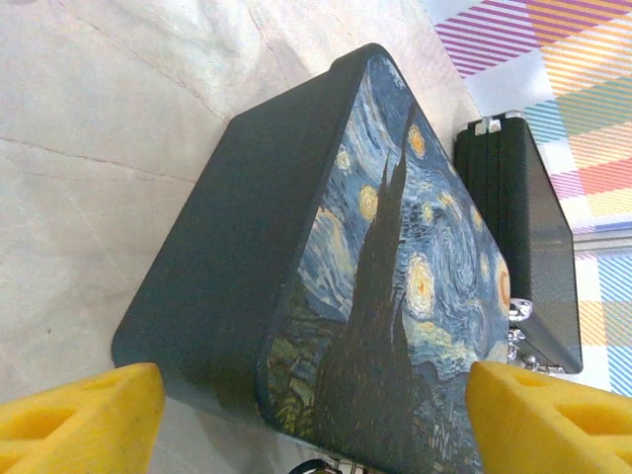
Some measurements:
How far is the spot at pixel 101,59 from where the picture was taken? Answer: 13.4 centimetres or so.
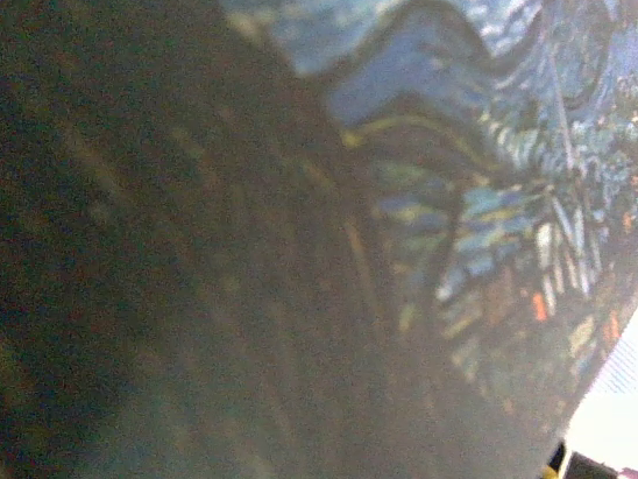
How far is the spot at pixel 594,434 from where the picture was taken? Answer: 69.2 centimetres or so.
